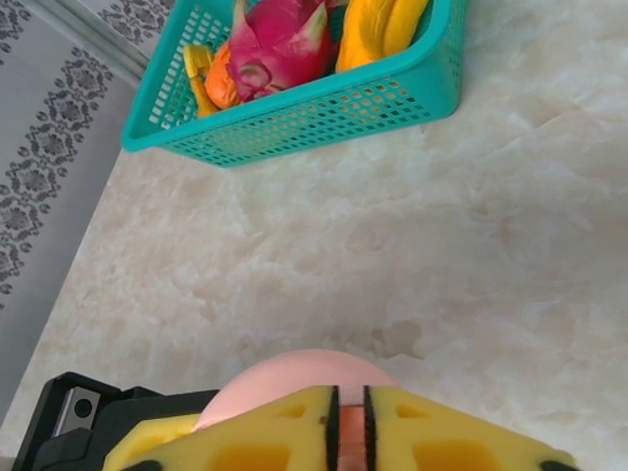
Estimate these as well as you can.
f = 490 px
Measured from the fingertips in the gripper frame, the pink dragon fruit lies 6 cm to the left, 3 cm up and 40 cm forward.
